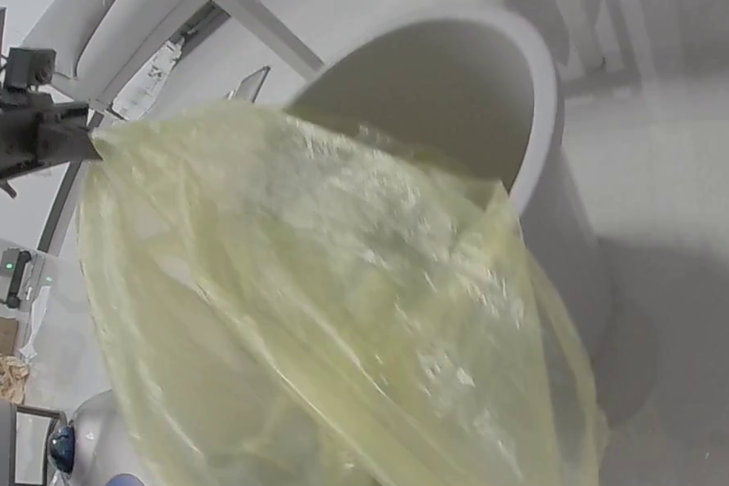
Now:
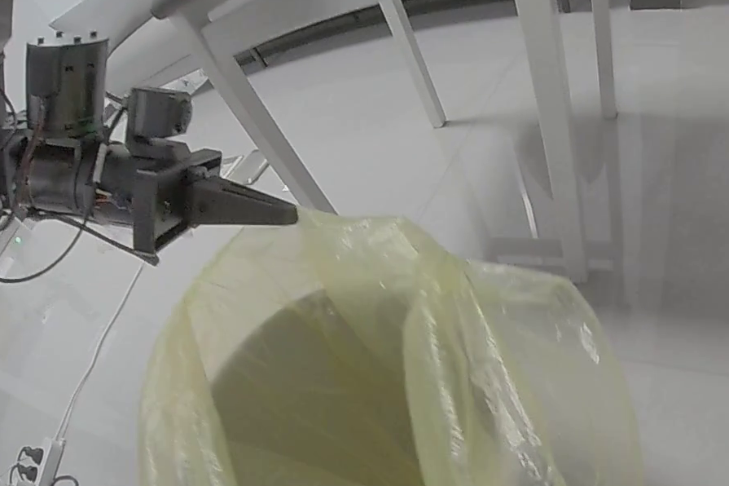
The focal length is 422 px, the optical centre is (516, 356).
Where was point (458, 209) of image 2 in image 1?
hidden
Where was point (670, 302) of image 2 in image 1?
[692, 63]
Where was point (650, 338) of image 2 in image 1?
[679, 98]
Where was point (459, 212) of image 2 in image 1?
hidden
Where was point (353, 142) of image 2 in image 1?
[337, 31]
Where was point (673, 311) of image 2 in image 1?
[696, 70]
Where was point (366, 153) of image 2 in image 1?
[351, 35]
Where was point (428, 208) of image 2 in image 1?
hidden
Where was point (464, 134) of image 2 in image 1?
out of view
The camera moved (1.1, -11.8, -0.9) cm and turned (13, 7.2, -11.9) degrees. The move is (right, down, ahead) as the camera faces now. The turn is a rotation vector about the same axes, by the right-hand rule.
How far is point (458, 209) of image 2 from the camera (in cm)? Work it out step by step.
Match in image 1: hidden, so can't triangulate
Depth ≈ 63.2 cm
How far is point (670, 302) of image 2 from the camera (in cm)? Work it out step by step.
Match in image 1: (692, 63)
Lens distortion: too large to triangulate
Depth ≈ 47.5 cm
